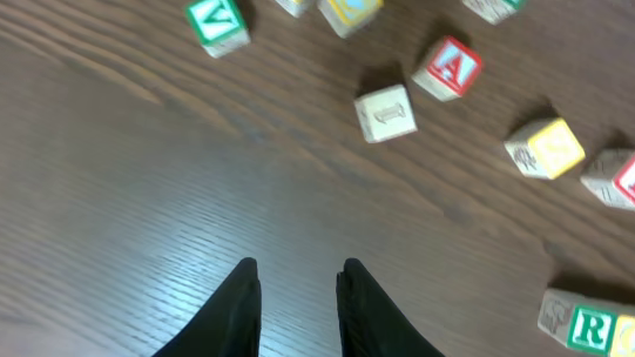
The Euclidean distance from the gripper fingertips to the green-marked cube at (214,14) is 199 millimetres.
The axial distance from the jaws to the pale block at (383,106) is 165 millimetres.
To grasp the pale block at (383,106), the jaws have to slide right.
